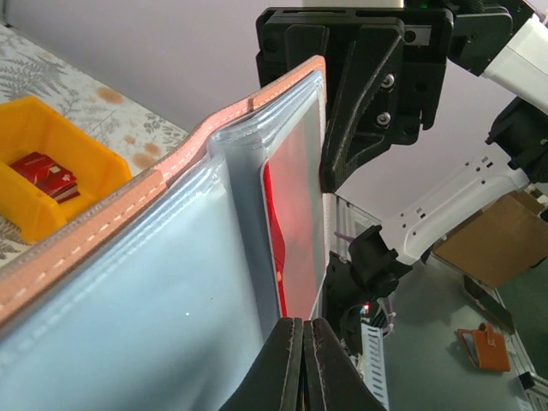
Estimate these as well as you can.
How far into the scene is the point at (x=503, y=38), counting from the camera?
approximately 248mm
distance from camera to the point at (x=291, y=22)?
approximately 181mm
The point at (x=120, y=137) is it farther from camera than the point at (x=444, y=174)? (Y/N)
N
